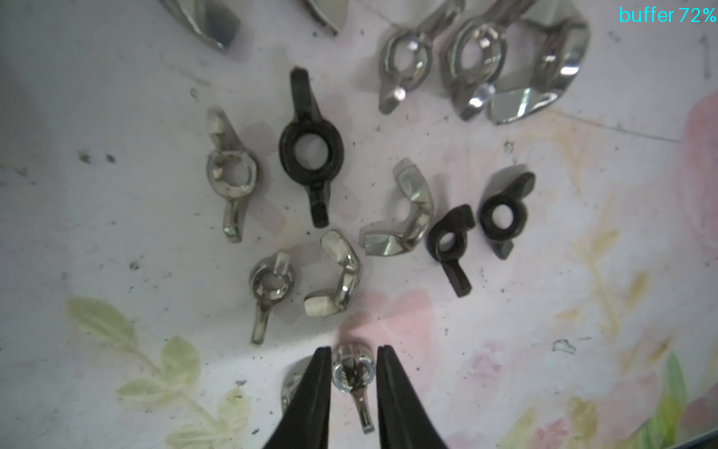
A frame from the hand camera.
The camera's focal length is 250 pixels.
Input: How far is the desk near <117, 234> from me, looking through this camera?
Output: Roughly 8.2 centimeters
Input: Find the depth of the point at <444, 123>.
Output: Roughly 9.0 centimeters
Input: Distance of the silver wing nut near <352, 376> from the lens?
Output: Roughly 10.9 centimeters
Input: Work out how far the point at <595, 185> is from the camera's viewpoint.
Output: Roughly 11.0 centimeters
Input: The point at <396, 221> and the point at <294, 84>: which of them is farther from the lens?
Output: The point at <396, 221>
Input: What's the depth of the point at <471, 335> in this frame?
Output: Roughly 12.3 centimeters
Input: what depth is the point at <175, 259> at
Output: Roughly 8.8 centimeters
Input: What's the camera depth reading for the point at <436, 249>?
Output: Roughly 10.0 centimeters
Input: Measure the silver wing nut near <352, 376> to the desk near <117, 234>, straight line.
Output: Roughly 10.0 centimeters
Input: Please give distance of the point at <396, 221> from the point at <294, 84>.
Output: Roughly 5.7 centimeters
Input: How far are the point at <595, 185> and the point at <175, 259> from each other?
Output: Roughly 17.2 centimeters
